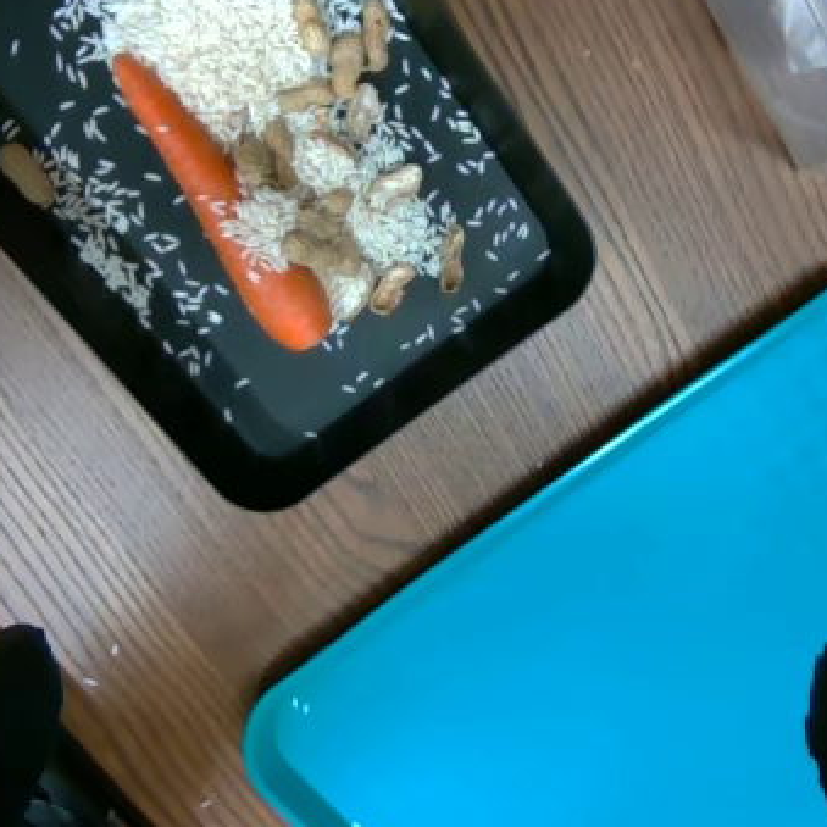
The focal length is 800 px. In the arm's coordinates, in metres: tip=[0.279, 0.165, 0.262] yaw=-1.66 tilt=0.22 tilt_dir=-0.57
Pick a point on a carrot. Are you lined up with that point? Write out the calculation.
Carrot: pixel (284, 298)
Spot straight below the gripper: (374, 312)
Error right in the picture ≈ -0.037 m
Error up in the picture ≈ 0.009 m
Picture right, in the arm's axes = (cos(yaw), sin(yaw)) = (cos(-1.66), sin(-1.66)) = (-0.089, -0.996)
Picture up, in the arm's axes = (-sin(yaw), cos(yaw)) = (0.996, -0.089)
Move = error right × picture right + error up × picture up = -0.037 × (-0.089, -0.996) + 0.009 × (0.996, -0.089) = (0.012, 0.036) m
New position = tip + move = (0.279, 0.165) + (0.012, 0.036) = (0.291, 0.201) m
Distance to move = √(0.012² + 0.036²) = 0.038 m
Lined up (within 0.02 m)? 0.038 ≥ 0.02, so no
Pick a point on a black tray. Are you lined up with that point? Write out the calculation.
Black tray: pixel (274, 435)
Spot straight below the gripper: (374, 312)
Error right in the picture ≈ -0.046 m
Error up in the picture ≈ -0.058 m
Picture right, in the arm's axes = (cos(yaw), sin(yaw)) = (cos(-1.66), sin(-1.66)) = (-0.089, -0.996)
Picture up, in the arm's axes = (-sin(yaw), cos(yaw)) = (0.996, -0.089)
Move = error right × picture right + error up × picture up = -0.046 × (-0.089, -0.996) + (-0.058) × (0.996, -0.089) = (-0.054, 0.051) m
New position = tip + move = (0.279, 0.165) + (-0.054, 0.051) = (0.225, 0.216) m
Distance to move = √((-0.054)² + 0.051²) = 0.074 m
Lined up (within 0.02 m)? 0.074 ≥ 0.02, so no
